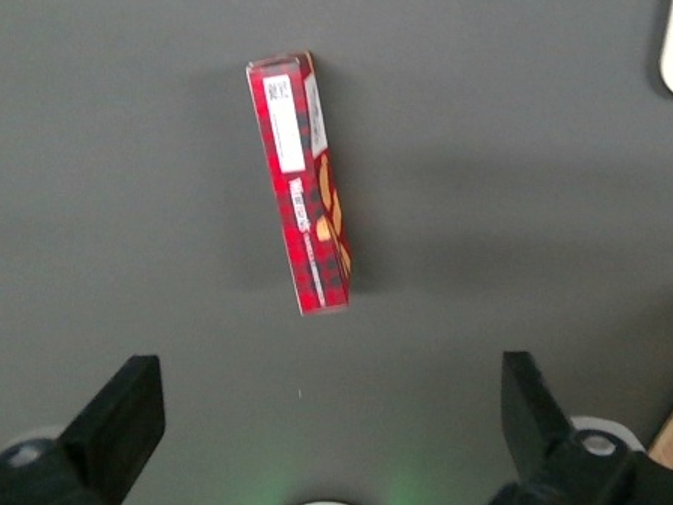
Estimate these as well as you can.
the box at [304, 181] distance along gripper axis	0.31 meters.
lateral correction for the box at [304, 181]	0.04 meters to the left.
